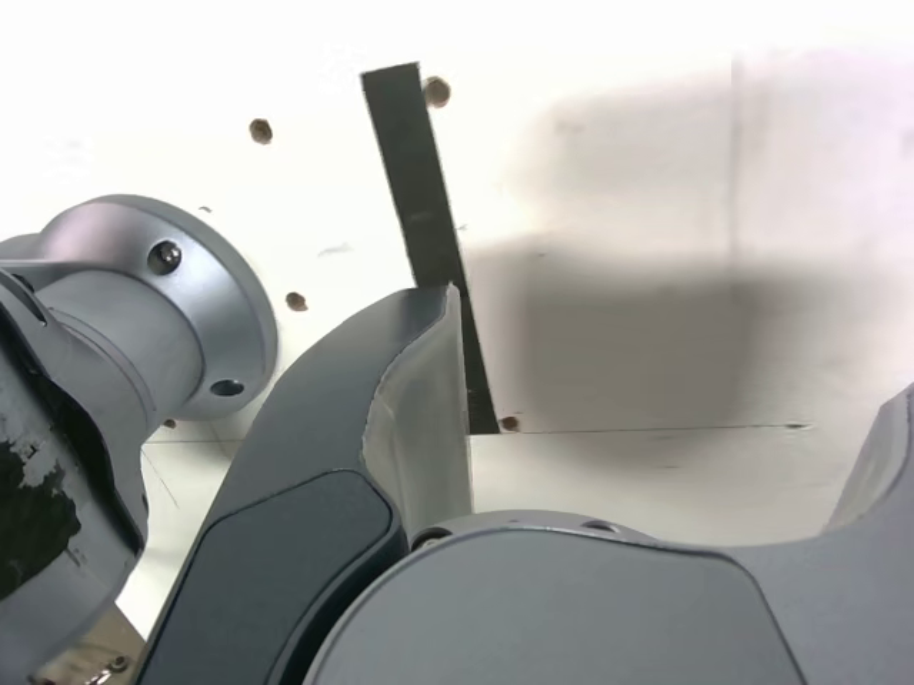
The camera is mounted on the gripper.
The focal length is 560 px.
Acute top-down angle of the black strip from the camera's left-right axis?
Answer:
77°.
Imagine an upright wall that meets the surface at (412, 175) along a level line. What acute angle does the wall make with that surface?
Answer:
90°.
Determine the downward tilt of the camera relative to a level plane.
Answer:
57°.
